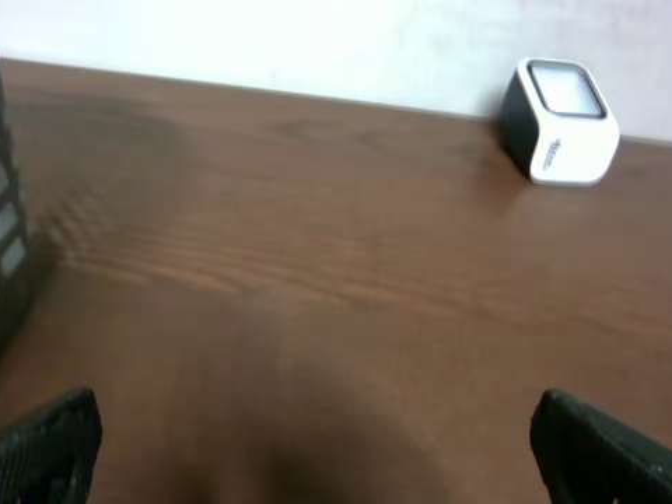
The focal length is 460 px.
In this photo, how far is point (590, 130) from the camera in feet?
1.460

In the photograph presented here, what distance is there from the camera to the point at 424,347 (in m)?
0.291

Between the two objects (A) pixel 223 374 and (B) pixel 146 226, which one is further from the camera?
(B) pixel 146 226

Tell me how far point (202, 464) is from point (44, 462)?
0.157 metres

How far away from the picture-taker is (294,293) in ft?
1.021

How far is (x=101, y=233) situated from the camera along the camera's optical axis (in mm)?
329

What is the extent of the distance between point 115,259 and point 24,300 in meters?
0.065

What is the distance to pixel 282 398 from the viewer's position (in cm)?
25.0

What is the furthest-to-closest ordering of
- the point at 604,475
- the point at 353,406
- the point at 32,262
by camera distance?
the point at 32,262 > the point at 353,406 > the point at 604,475

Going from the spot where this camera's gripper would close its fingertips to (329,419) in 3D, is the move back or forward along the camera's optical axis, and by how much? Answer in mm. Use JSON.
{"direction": "forward", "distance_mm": 150}

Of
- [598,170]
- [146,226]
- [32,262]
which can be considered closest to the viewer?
[32,262]

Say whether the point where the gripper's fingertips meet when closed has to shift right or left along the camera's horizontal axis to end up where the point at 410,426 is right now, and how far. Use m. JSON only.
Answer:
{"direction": "right", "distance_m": 0.046}

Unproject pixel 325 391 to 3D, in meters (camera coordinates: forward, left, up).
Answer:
(0.257, 0.006, -0.079)

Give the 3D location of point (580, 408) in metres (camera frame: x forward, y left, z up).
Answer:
(0.083, -0.044, -0.028)

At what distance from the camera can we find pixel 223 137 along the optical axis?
457 mm

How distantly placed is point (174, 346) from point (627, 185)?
1.580 feet

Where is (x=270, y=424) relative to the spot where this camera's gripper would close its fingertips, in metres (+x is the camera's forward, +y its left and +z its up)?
(0.142, 0.028, -0.057)

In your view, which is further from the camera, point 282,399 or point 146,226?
point 146,226

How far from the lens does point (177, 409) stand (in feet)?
0.773

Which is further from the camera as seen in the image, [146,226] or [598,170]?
[598,170]

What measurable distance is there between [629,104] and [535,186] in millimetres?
229

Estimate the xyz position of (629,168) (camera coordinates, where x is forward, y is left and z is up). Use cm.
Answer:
(52.7, -33.0, 9.4)

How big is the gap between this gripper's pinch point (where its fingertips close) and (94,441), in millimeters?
46

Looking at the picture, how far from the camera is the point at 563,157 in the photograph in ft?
1.508

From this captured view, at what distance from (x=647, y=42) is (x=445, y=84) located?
0.224 metres

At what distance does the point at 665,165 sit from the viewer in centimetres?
54.6

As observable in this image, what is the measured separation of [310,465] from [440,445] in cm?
7.0
